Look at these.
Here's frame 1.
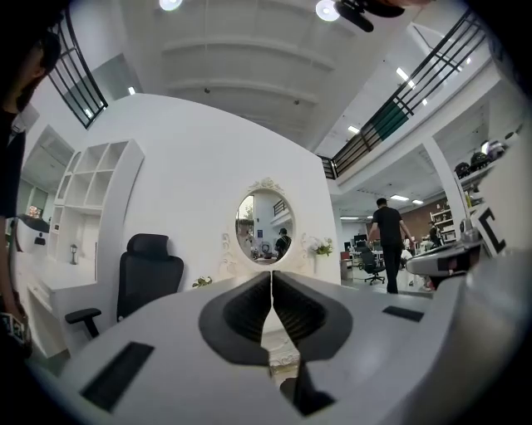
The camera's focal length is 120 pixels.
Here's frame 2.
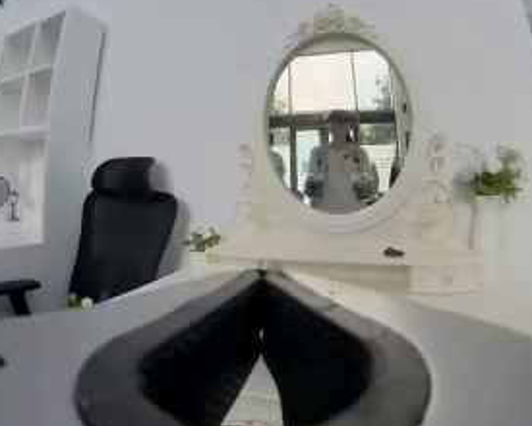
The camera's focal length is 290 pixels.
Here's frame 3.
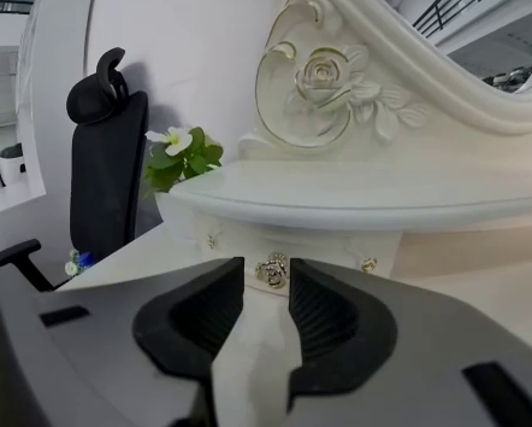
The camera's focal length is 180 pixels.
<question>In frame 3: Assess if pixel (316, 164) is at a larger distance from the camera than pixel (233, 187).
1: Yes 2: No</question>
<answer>1</answer>
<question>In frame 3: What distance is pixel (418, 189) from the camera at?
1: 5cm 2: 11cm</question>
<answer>2</answer>
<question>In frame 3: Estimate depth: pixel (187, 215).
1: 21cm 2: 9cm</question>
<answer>1</answer>
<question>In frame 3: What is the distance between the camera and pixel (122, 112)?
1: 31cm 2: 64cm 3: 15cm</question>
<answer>1</answer>
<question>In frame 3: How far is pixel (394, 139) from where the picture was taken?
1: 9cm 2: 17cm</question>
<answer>2</answer>
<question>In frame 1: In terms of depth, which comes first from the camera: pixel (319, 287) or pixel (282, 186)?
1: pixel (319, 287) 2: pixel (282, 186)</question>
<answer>1</answer>
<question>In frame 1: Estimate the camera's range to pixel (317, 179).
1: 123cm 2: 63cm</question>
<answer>1</answer>
